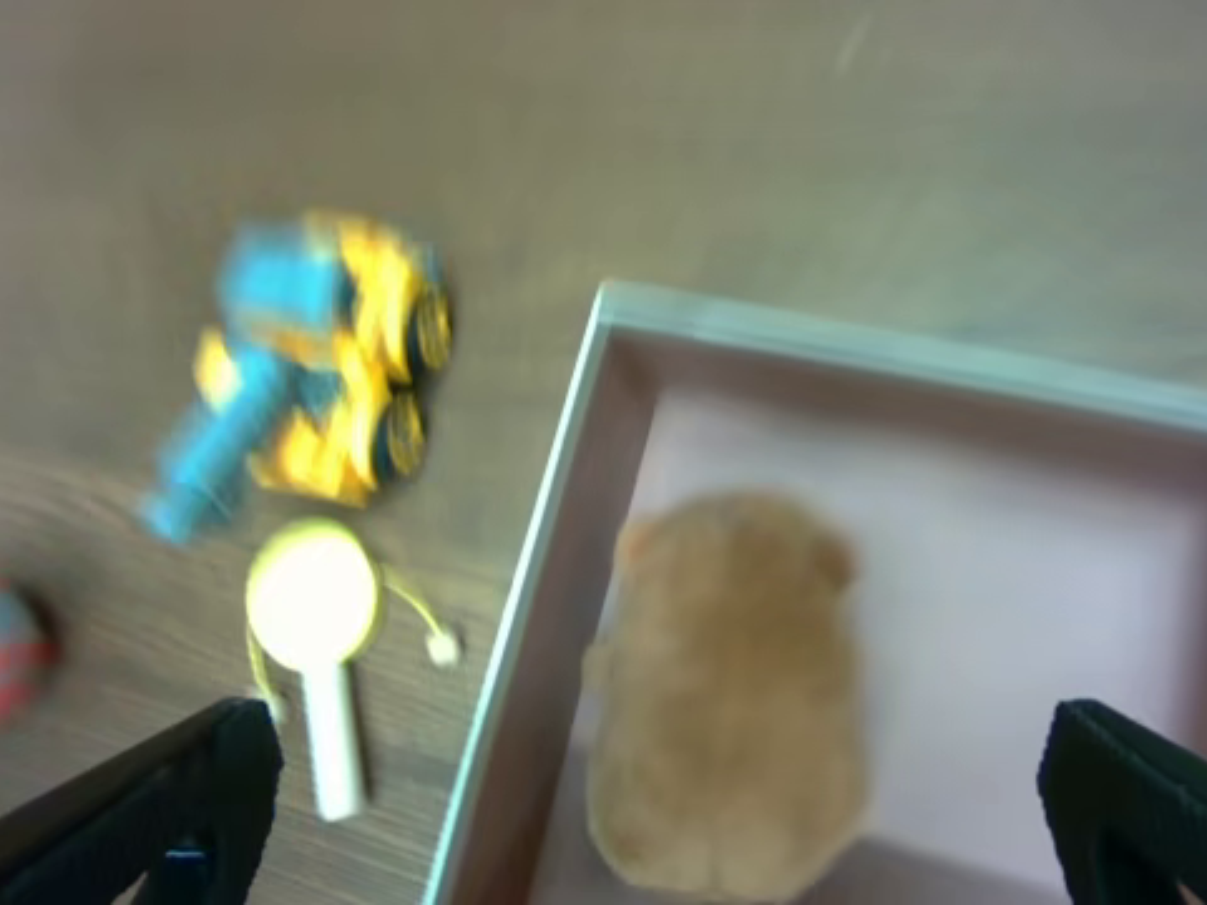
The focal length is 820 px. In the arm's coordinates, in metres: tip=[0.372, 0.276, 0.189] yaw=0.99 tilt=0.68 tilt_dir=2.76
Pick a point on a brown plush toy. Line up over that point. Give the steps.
Brown plush toy: pixel (722, 664)
Spot straight below the gripper: (718, 691)
Gap right in the image ≈ 0.001 m
Gap up in the image ≈ 0.006 m
Image right, in the arm's axes = (cos(yaw), sin(yaw)) = (cos(0.99), sin(0.99)) = (0.549, 0.836)
Image up, in the arm's axes = (-sin(yaw), cos(yaw)) = (-0.836, 0.549)
Move = gap right * image right + gap up * image up = 0.001 * (0.549, 0.836) + 0.006 * (-0.836, 0.549) = (-0.004, 0.004) m
New position = tip + move = (0.372, 0.276) + (-0.004, 0.004) = (0.368, 0.280) m
Distance to move = sqrt((-0.004)^2 + 0.004^2) = 0.006 m
Lined up already (within 0.02 m)? 0.006 < 0.02, so yes
